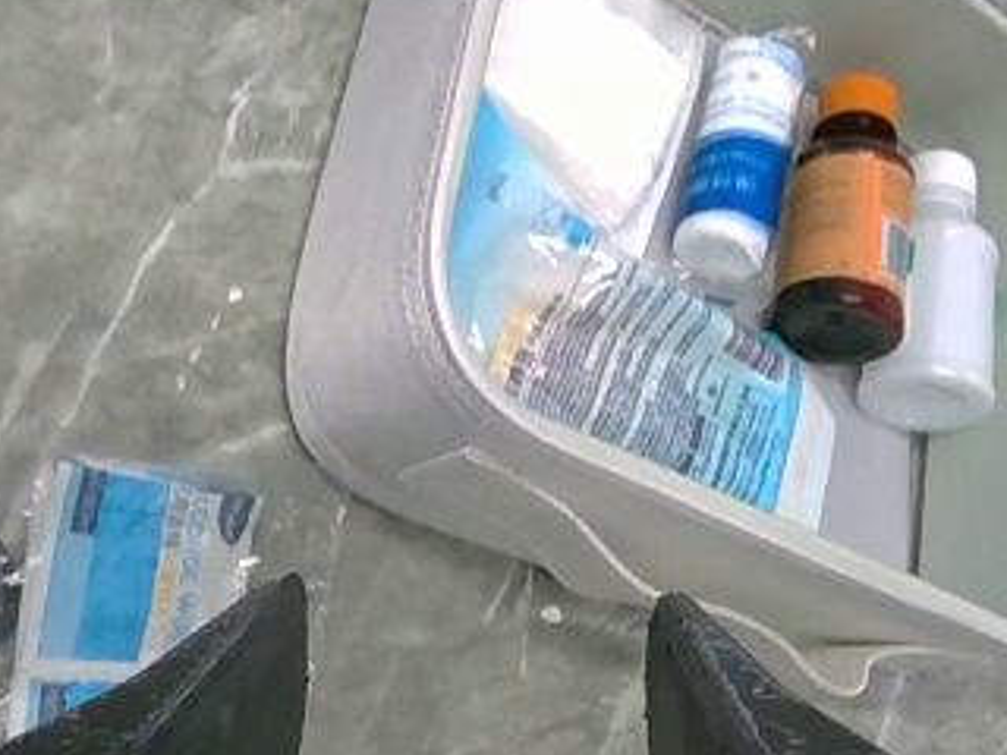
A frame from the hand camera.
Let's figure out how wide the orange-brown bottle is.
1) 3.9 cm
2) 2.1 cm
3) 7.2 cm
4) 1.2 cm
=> 1)
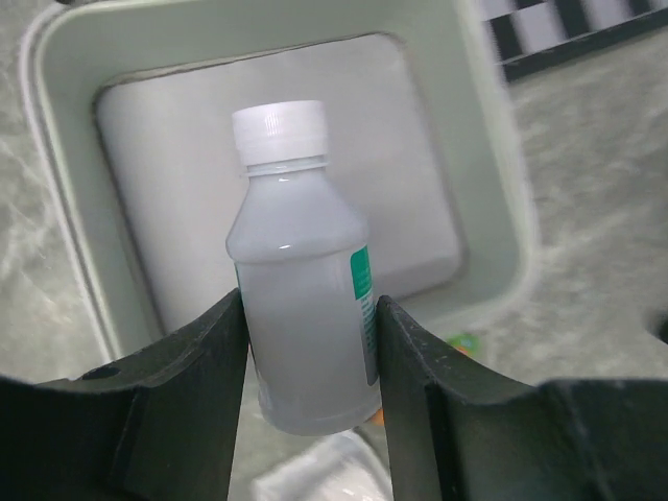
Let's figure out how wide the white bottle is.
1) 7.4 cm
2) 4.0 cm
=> 2)
